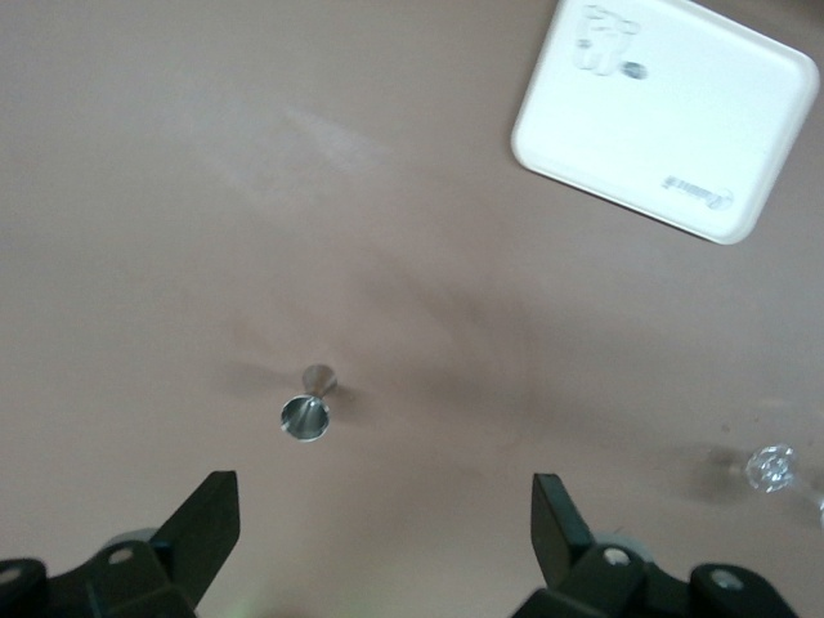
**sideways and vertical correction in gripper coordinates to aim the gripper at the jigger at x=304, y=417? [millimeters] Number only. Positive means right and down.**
-100, 68

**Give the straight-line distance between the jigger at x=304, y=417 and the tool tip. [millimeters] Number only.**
345

